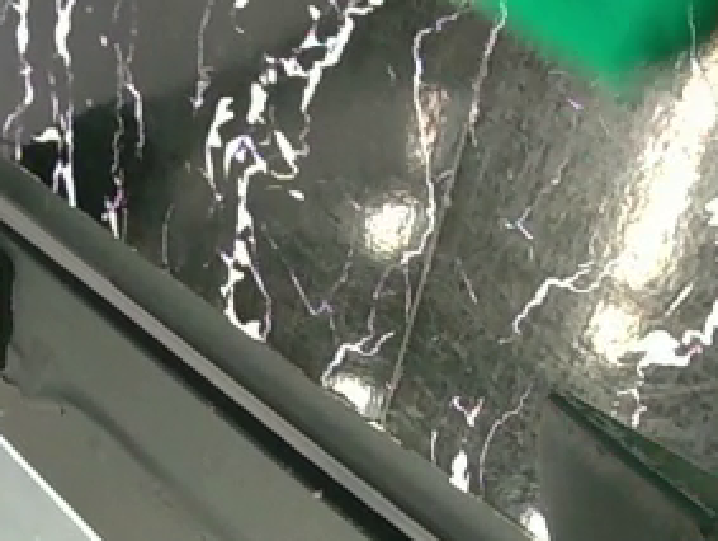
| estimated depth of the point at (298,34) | 329 millimeters |
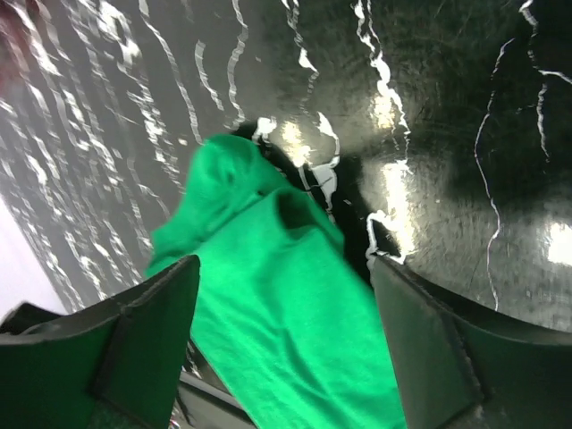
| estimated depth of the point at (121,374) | 80 millimeters |
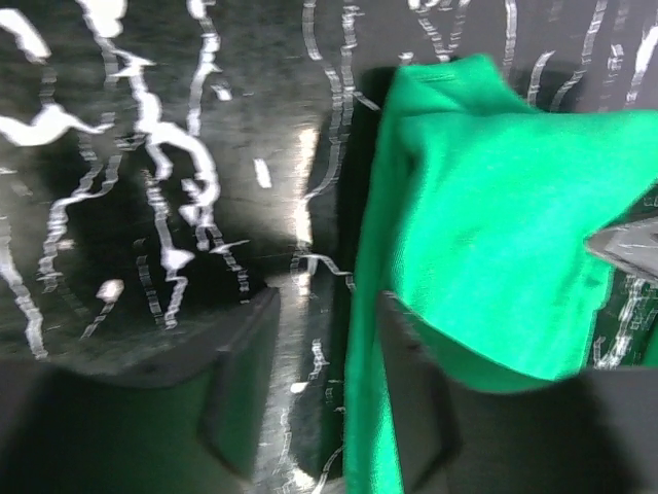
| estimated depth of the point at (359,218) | 164 millimeters |
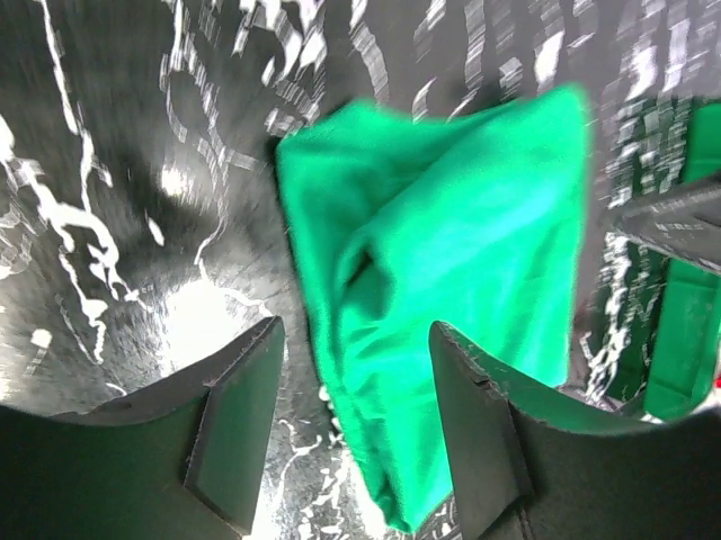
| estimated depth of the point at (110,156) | 169 millimeters |
